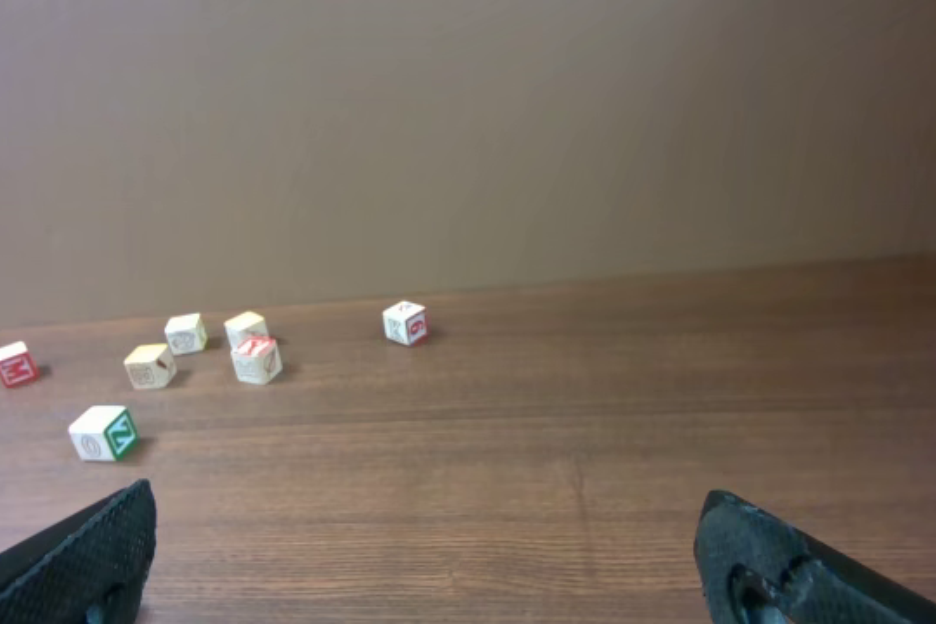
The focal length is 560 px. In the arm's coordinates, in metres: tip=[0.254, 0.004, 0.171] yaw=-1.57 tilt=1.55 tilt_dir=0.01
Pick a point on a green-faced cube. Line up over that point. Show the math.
Green-faced cube: at (103, 432)
Spot straight below the gripper: below the image
Error right in the image ≈ -0.255 m
Error up in the image ≈ 0.254 m
Image right, in the arm's axes = (cos(yaw), sin(yaw)) = (cos(-1.57), sin(-1.57)) = (0.001, -1.000)
Image up, in the arm's axes = (-sin(yaw), cos(yaw)) = (1.000, 0.001)
Move = error right * image right + error up * image up = -0.255 * (0.001, -1.000) + 0.254 * (1.000, 0.001) = (0.254, 0.255) m
New position = tip + move = (0.254, 0.004) + (0.254, 0.255) = (0.508, 0.259) m
Distance to move = sqrt(0.254^2 + 0.255^2) = 0.360 m
Lined up to begin with (within 0.02 m)? 0.360 >= 0.02, so no
